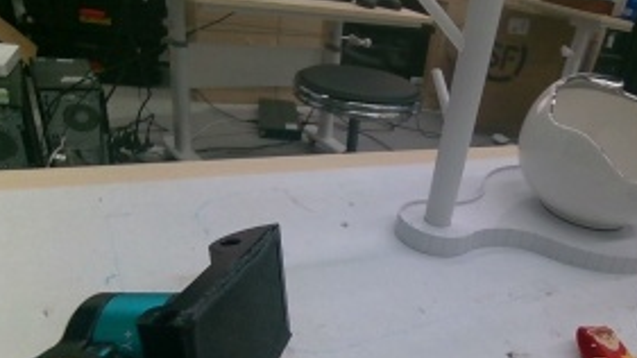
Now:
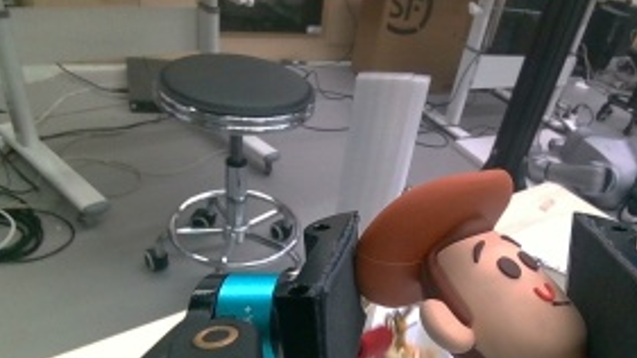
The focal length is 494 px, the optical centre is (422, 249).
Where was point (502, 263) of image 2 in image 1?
out of view
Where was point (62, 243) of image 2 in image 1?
hidden
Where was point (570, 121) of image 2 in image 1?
out of view
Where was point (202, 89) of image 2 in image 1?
[333, 83]
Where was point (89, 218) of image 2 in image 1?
hidden
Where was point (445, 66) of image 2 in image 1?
hidden
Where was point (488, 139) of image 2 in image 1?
hidden
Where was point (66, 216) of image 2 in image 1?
hidden
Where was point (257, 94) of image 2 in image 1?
[375, 89]
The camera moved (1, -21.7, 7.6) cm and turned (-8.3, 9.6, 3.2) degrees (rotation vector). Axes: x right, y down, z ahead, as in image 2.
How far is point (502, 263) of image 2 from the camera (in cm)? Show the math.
Same point in image 1: out of view, so can't triangulate
Depth ≈ 10.5 cm
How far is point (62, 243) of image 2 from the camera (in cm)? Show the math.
Same point in image 1: hidden, so can't triangulate
Depth ≈ 123.4 cm
